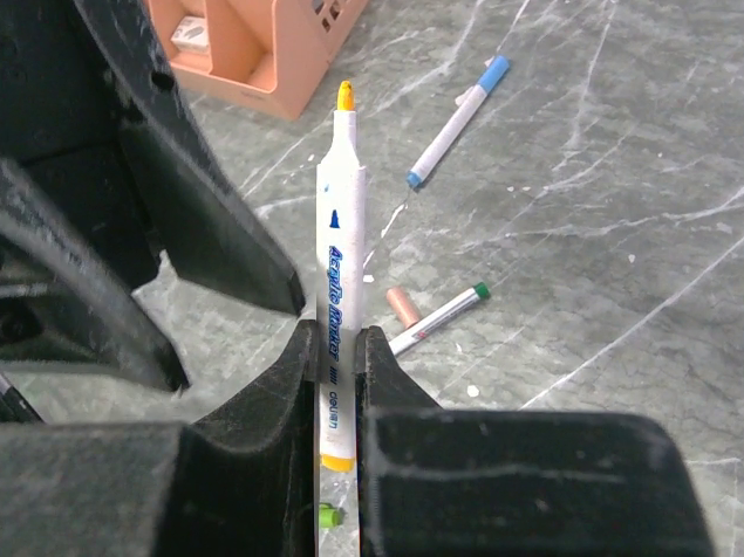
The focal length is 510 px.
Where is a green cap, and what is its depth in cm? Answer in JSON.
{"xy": [329, 516], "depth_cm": 5.7}
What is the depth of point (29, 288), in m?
0.132
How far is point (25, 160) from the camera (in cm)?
14.5
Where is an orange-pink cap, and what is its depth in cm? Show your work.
Location: (402, 304)
Edge pixels: (391, 288), (414, 323)
Size in pixels = sqrt((414 - 391)^2 + (323 - 288)^2) = 42 px
Physical size: about 3.0 cm
Distance = focal length * physical size / size in pixels = 510 * 3.0 / 42 = 36.4 cm
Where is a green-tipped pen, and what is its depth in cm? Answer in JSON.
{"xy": [438, 317], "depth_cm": 34.3}
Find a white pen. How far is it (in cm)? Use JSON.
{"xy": [340, 266], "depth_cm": 13.5}
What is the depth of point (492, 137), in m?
0.383
